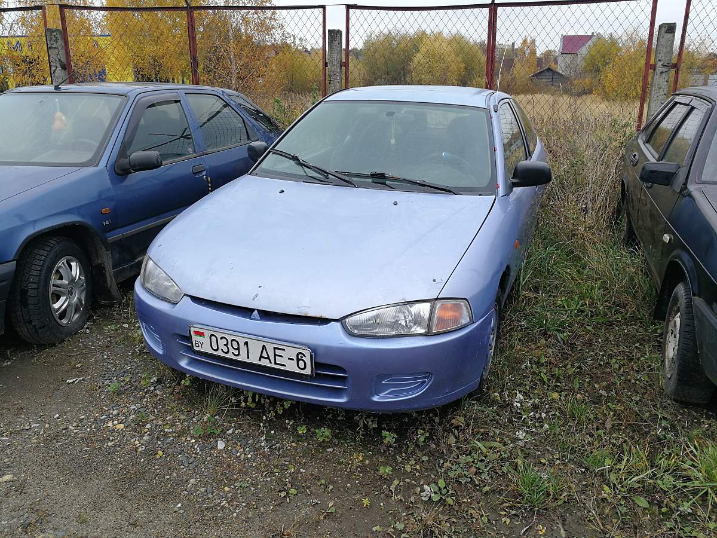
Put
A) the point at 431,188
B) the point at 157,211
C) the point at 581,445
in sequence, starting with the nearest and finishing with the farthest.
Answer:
the point at 581,445 < the point at 431,188 < the point at 157,211

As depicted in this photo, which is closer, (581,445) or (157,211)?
(581,445)

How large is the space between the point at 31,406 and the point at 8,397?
0.20m

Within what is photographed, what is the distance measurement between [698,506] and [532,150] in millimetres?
3102

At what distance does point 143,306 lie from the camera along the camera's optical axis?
275cm

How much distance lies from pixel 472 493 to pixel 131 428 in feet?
5.51

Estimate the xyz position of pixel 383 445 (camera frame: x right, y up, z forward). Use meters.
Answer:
(0.12, -0.85, 2.64)

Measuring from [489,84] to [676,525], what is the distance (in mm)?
6236

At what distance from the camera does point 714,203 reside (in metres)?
2.90

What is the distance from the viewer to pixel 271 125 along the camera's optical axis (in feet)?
19.6

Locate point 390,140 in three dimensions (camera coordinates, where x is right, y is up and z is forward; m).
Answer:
(0.21, 0.84, 3.58)

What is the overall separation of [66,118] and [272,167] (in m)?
1.71

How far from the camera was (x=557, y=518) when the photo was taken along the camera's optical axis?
7.27 ft

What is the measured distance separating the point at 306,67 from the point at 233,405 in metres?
6.57

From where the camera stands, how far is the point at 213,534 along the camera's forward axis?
6.98ft

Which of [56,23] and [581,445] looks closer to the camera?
[581,445]

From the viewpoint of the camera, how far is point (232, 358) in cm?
249

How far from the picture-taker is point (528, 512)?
225cm

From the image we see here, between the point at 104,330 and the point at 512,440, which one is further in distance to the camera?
the point at 104,330

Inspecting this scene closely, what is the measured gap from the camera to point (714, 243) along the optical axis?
8.50 feet

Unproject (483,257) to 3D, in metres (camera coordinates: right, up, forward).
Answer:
(0.61, 0.05, 2.68)

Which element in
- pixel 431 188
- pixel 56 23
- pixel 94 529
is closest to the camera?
pixel 94 529

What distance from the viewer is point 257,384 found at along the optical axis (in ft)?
8.30
